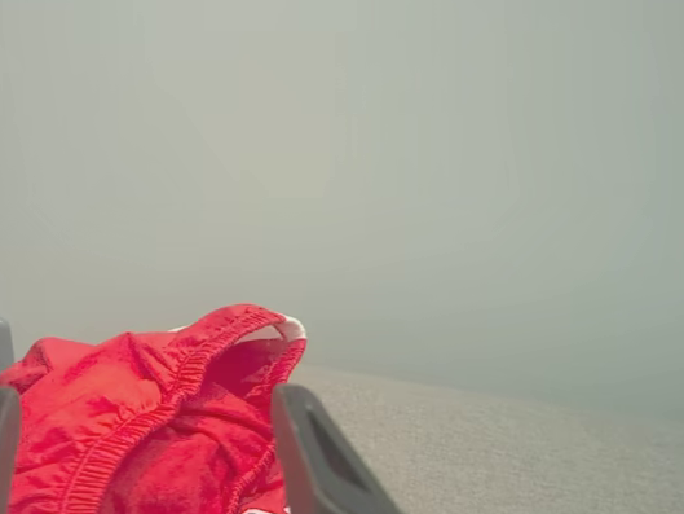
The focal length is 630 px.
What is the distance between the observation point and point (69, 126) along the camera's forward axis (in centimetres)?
75.1

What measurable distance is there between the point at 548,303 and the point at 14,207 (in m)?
0.656

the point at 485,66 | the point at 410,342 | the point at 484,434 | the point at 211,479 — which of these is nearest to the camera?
the point at 211,479

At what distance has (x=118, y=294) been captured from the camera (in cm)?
81.2

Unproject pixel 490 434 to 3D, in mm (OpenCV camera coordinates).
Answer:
(99, 121, 458)

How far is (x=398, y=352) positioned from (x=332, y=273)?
0.127 m

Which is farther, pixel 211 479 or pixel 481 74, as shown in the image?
pixel 481 74

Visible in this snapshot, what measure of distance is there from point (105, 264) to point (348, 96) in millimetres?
357

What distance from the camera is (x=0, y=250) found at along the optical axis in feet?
2.635

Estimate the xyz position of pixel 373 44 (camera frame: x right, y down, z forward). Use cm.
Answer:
(2.6, -21.4, 72.1)

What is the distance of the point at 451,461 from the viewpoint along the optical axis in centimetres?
41.4

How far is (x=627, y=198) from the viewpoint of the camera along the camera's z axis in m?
0.752

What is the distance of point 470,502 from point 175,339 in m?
0.190

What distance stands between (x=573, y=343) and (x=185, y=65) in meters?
0.533

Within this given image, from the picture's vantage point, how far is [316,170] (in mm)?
757

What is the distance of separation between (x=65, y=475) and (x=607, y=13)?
0.665 m

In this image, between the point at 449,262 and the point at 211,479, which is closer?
the point at 211,479

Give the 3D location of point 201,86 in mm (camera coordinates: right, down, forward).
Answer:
(-157, -193, 736)

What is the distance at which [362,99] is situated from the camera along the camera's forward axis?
73.6cm

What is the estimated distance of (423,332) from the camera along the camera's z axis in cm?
80.3

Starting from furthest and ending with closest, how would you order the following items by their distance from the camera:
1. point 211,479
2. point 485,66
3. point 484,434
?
1. point 485,66
2. point 484,434
3. point 211,479

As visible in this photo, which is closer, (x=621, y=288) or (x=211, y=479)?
(x=211, y=479)

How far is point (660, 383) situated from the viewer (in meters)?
0.804
